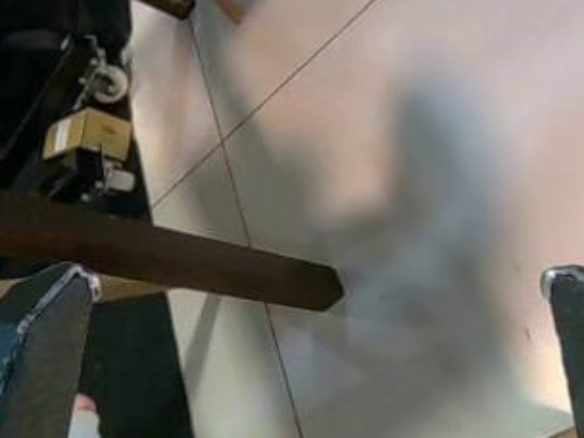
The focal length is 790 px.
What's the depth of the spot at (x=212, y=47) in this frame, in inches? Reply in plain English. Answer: The distance from the camera to the spot at (x=212, y=47) is 50.8 in.
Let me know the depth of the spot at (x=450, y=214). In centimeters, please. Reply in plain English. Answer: Along the camera's viewing axis, the spot at (x=450, y=214) is 86.8 cm out.
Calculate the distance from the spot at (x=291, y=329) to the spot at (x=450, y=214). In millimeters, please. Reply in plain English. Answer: The Euclidean distance from the spot at (x=291, y=329) to the spot at (x=450, y=214) measures 272 mm.
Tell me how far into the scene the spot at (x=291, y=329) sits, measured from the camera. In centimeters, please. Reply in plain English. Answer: The z-distance from the camera to the spot at (x=291, y=329) is 101.6 cm.
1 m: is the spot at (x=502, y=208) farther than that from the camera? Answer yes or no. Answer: No.
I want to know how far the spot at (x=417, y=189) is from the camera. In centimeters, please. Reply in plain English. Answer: The estimated depth of the spot at (x=417, y=189) from the camera is 90.5 cm.
